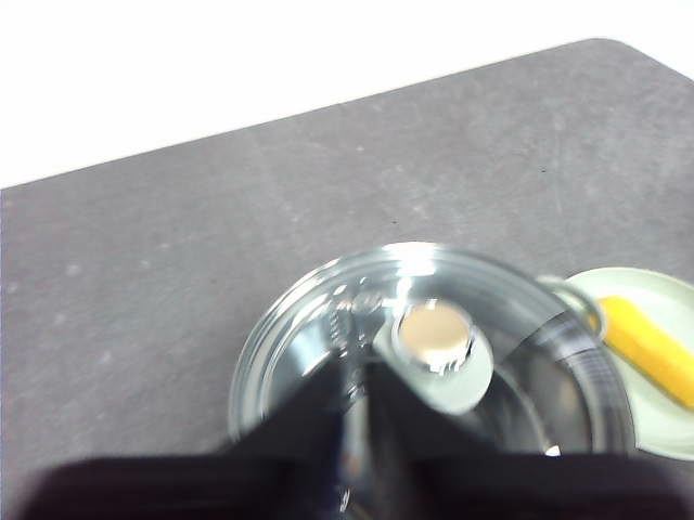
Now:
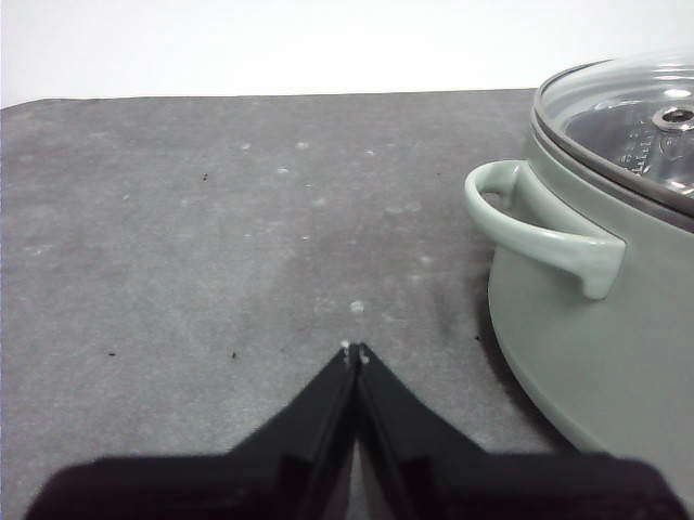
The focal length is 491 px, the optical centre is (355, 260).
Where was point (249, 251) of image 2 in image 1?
[50, 455]
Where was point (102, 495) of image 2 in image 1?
on the gripper
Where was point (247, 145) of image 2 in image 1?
[15, 286]
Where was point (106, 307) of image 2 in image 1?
out of view
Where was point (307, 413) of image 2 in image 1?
on the gripper
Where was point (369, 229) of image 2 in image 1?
[158, 385]
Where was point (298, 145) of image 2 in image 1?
[71, 268]
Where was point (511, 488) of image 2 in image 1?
on the gripper
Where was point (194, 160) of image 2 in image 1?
out of view
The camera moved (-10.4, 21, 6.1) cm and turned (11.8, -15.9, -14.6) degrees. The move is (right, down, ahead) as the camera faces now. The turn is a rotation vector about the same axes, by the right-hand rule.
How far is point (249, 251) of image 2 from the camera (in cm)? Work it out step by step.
Match in image 1: (50, 455)
Lens distortion: small
With the camera's turn undone = (50, 455) rotated by (-11.8, 15.9, 14.6) degrees = (149, 480)
Shift in y = 480 - 251 = 229 px
Pixels from centre = 480 - 260 = 220 px
Depth = (focal length * move down - pixels from centre * move ahead) / shift = (491 * 21 - 220 * 6.1) / 229 = (10311 - 1342) / 229 = 8969 / 229 = 39.2 cm
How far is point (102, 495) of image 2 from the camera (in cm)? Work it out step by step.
Match in image 1: it moves with the camera, so can't triangulate
Estimated depth: about 5.2 cm
